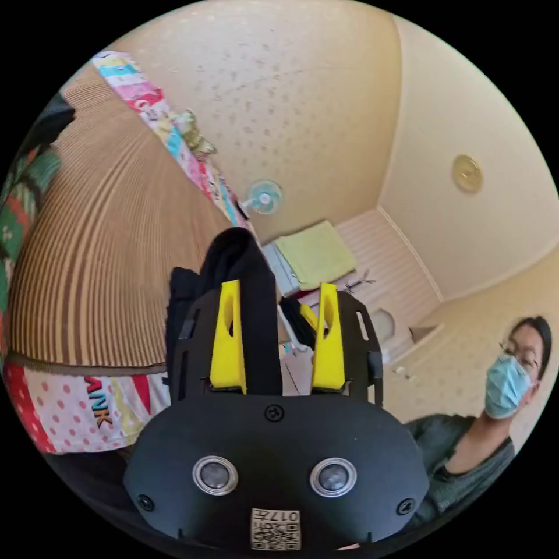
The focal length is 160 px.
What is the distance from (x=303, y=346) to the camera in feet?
3.53
